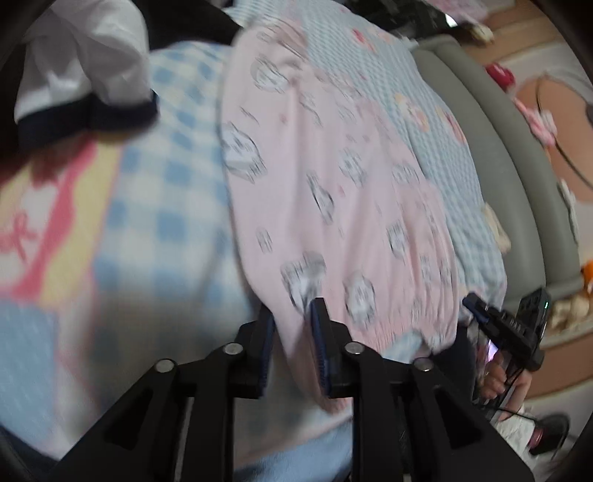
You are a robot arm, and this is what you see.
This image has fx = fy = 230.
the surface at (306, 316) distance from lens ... 11.9 centimeters
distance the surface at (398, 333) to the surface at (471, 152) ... 92.7 centimeters
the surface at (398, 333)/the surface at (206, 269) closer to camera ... the surface at (206, 269)
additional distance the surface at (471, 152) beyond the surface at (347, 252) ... 49.7 centimeters
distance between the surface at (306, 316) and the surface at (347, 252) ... 6.5 centimeters
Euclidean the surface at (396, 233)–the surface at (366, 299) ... 9.3 centimeters
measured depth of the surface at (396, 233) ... 21.8 centimeters
